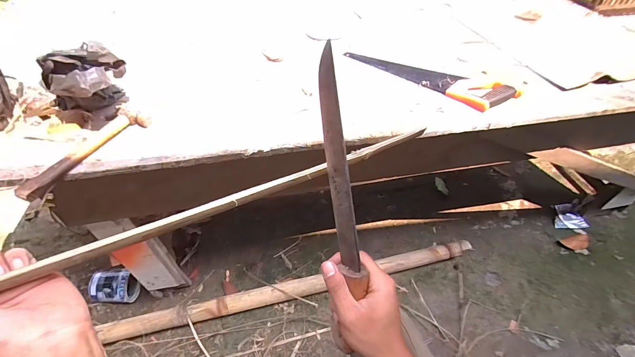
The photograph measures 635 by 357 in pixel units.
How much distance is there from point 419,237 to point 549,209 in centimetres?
64.0

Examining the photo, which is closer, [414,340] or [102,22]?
[414,340]

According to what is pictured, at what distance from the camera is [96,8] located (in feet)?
3.576

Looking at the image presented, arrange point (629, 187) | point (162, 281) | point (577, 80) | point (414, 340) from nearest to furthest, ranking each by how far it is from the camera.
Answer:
point (414, 340) → point (577, 80) → point (162, 281) → point (629, 187)

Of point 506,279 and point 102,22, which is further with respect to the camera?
point 506,279

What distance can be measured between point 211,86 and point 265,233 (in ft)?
2.322

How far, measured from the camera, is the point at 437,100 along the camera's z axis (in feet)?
2.271

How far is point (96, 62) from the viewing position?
0.559 meters

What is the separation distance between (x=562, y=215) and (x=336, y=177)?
4.875 ft

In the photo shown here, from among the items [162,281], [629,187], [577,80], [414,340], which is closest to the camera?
[414,340]

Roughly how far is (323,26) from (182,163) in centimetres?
72.1

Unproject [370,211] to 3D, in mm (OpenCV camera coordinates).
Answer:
(229, 141, 1343)

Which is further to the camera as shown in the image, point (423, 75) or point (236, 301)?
point (236, 301)

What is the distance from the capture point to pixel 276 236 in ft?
4.288

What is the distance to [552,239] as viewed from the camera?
1.283 m

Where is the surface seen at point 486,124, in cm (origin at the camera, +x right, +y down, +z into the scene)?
(35.0, -11.2, 65.1)

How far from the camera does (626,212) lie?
1.334 meters

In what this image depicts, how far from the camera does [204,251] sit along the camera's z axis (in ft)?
4.002

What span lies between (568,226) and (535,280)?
35.8 cm

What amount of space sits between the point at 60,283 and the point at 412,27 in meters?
1.076

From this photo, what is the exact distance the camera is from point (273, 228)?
1320 mm

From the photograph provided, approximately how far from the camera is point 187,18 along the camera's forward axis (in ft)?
3.562

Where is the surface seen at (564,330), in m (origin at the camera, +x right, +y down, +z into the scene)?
(0.844, 0.519, 1.071)
